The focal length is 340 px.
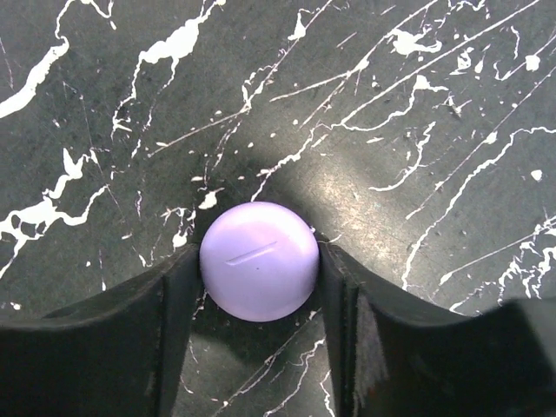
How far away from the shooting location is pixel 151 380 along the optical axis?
0.279ft

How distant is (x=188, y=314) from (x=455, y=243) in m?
0.119

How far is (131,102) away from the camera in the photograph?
5.80 inches

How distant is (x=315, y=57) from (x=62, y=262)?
14.5 centimetres

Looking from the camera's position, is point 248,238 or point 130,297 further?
point 248,238

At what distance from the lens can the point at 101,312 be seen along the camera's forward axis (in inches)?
2.88

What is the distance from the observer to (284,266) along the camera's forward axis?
0.428 feet

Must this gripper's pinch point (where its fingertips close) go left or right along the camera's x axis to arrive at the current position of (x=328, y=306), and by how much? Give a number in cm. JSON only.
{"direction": "right", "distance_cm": 2.7}

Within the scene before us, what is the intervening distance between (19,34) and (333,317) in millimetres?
173

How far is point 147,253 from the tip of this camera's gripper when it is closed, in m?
0.051

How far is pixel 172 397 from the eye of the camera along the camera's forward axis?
10.4 centimetres

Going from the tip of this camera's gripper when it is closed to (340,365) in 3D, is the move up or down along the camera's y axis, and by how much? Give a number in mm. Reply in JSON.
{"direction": "down", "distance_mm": 31}

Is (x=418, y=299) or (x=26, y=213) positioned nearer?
(x=418, y=299)

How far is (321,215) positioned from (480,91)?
0.088 meters

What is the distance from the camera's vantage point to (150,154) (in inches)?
5.88

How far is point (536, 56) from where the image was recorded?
0.147 meters

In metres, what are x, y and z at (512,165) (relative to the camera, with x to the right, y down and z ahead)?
(0.105, -0.021, 0.151)

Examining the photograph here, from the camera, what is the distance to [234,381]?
15.9cm

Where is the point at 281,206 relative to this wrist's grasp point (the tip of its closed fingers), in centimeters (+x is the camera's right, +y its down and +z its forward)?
(1.0, -1.9, 0.2)

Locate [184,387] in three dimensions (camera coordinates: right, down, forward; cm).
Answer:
(-4.4, 8.2, 15.9)

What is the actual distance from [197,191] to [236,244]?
0.035m

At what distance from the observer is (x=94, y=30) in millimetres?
145

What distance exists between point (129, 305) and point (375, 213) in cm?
10.9

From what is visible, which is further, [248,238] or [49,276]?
[49,276]

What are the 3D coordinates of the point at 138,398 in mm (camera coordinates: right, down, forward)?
(-32, 43, 78)

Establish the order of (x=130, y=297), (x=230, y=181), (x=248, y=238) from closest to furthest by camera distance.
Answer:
(x=130, y=297)
(x=248, y=238)
(x=230, y=181)

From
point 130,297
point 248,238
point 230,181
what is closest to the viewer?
point 130,297
